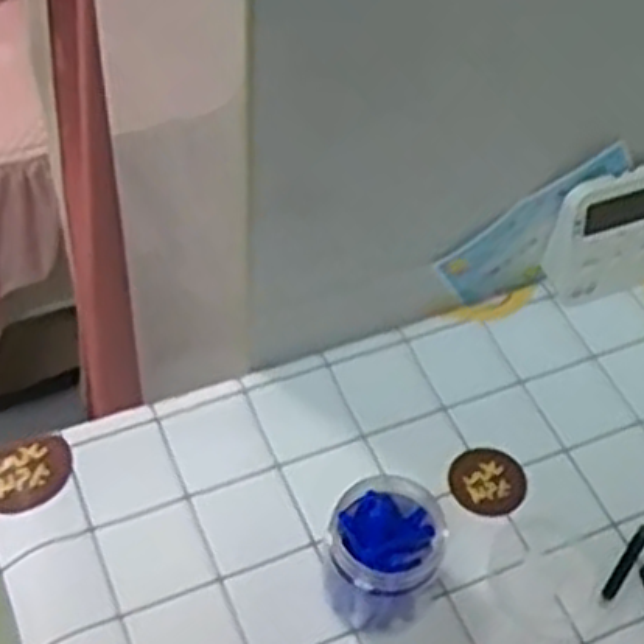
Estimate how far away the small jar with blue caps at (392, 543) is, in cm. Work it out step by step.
Opposite edges: (381, 474), (381, 631)
Actual size ≈ 7.1 cm
Size in the image = 631 − 474 = 157 px
Focal length ≈ 1090 px
Distance from the camera = focal length × actual size ÷ size in the image = 1090 × 7.1 ÷ 157 = 49.3 cm
